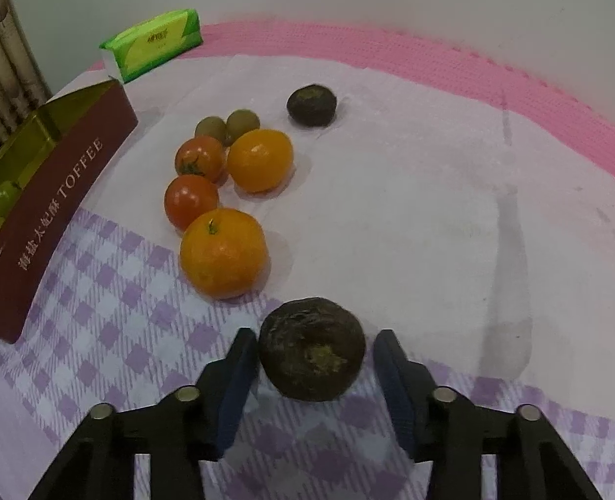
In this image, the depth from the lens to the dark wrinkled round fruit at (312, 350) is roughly 4.0 inches.
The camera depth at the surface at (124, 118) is 8.6 inches.
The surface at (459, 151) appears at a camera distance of 7.4 inches.
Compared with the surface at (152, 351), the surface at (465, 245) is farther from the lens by 0.8 inches.
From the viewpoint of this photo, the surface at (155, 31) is 11.3 inches away.
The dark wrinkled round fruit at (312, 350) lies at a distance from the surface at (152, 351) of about 3.2 inches.
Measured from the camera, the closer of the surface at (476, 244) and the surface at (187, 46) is the surface at (476, 244).
